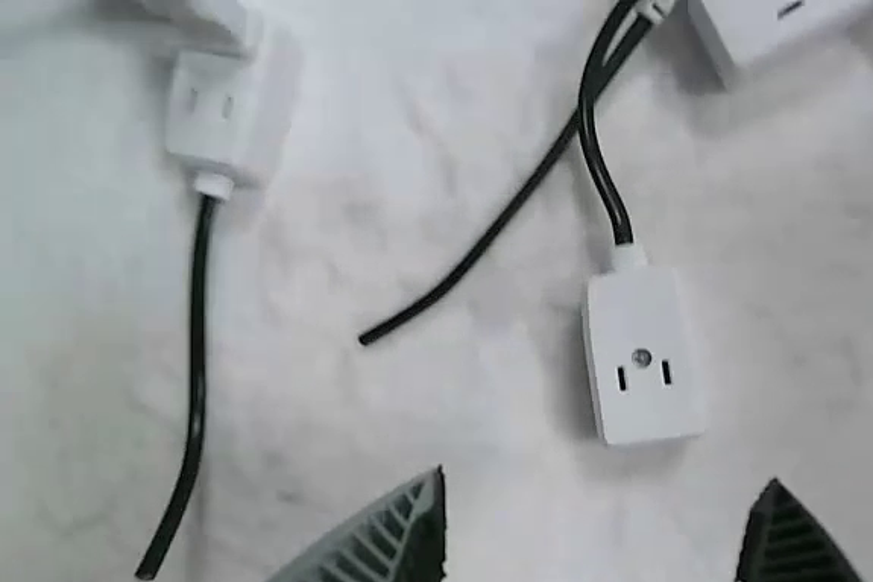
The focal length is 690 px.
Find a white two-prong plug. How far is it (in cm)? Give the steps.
Position in the image: (646, 394)
Endpoints: (622, 246), (654, 440)
Apparent size = √((654 − 622)² + (440 − 246)²) = 197 px
Real size ≈ 5.3 cm
Depth = focal length × real size ÷ apparent size = 690 × 5.3 ÷ 197 = 18.6 cm
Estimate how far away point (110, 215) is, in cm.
21.2
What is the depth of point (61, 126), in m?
0.213
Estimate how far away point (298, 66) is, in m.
0.198
